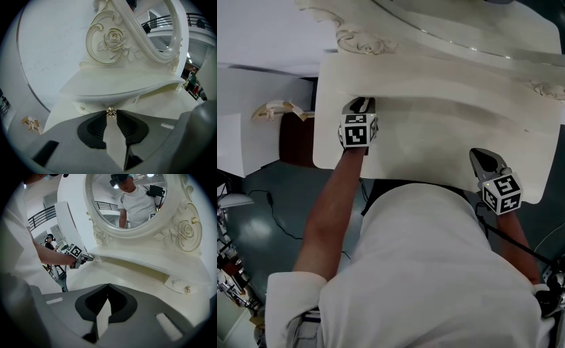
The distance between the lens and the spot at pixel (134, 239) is 23.0 cm.
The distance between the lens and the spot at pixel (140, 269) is 24.8 cm.
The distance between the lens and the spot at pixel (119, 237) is 27.7 cm.
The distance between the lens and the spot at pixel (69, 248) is 27.2 cm.
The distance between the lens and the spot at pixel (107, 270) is 31.6 cm.
